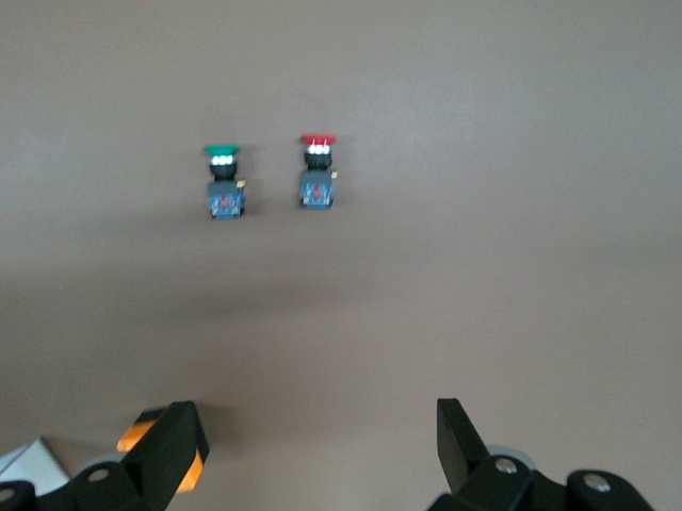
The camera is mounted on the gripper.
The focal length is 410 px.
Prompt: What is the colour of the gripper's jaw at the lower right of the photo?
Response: Black

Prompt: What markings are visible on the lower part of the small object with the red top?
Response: Its lower part is blue with a small red marking and some pale markings.

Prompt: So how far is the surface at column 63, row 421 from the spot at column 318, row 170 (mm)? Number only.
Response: 466

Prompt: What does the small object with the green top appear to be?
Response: It appears to be a small toy figure with a dark head and a blue body.

